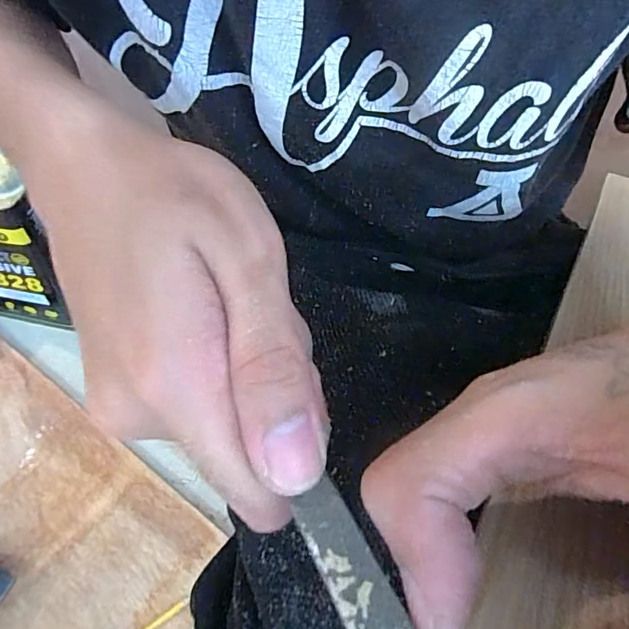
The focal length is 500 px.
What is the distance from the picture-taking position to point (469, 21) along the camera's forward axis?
16.5 cm

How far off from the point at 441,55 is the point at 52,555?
606 mm

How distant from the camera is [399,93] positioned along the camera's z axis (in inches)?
7.88

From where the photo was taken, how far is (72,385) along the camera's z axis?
0.68 metres

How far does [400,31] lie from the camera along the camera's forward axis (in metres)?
0.17

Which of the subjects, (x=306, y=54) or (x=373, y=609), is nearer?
(x=373, y=609)

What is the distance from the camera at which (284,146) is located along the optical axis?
0.24 metres

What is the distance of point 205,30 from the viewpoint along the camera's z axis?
0.20 m

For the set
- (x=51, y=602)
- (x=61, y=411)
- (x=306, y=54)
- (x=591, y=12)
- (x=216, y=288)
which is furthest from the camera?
(x=61, y=411)

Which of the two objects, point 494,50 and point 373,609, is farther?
point 494,50

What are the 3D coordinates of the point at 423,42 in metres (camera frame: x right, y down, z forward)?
(0.040, -0.100, 0.172)

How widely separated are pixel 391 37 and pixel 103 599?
1.894ft

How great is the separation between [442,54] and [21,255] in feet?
1.93

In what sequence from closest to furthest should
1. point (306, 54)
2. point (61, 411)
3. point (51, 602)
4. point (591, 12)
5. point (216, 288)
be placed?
1. point (216, 288)
2. point (591, 12)
3. point (306, 54)
4. point (51, 602)
5. point (61, 411)

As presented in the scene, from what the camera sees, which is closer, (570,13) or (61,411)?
(570,13)

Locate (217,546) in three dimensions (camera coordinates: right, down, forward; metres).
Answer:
(-0.106, 0.247, 0.574)

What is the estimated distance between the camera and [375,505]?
0.343 feet

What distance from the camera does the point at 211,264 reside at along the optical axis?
12.0cm

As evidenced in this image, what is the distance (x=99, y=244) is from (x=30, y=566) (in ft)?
1.82

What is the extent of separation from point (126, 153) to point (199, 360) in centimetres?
6.8

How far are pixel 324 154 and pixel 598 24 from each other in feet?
0.39

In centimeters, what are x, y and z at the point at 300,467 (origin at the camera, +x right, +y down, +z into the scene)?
(-0.3, 3.3, 11.5)

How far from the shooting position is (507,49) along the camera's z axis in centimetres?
17.1
